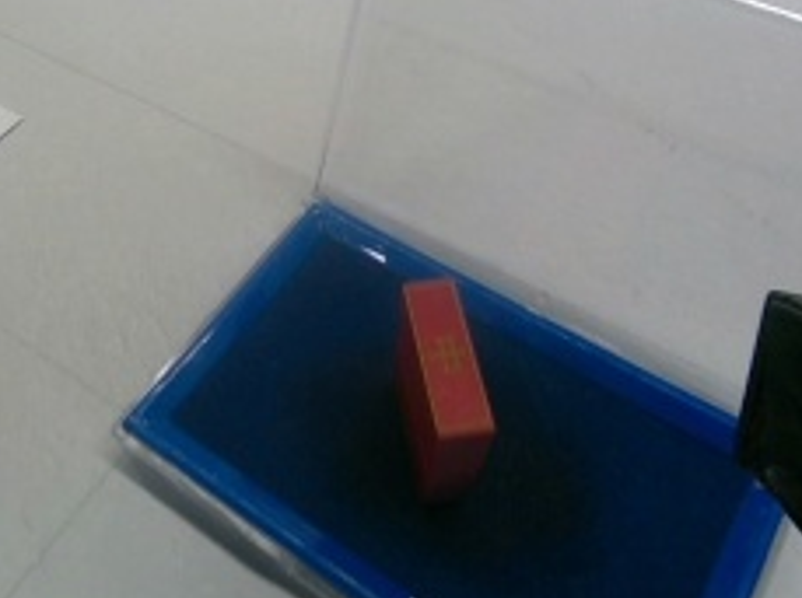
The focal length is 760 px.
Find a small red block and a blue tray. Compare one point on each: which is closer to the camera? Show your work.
Small red block: pixel (443, 389), depth ≈ 13.6 cm
Blue tray: pixel (565, 582), depth ≈ 15.8 cm
Compare the depths: 13.6 < 15.8
Closer: small red block
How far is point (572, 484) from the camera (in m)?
0.169
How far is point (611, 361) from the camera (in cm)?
18.1
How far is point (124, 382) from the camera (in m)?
0.208
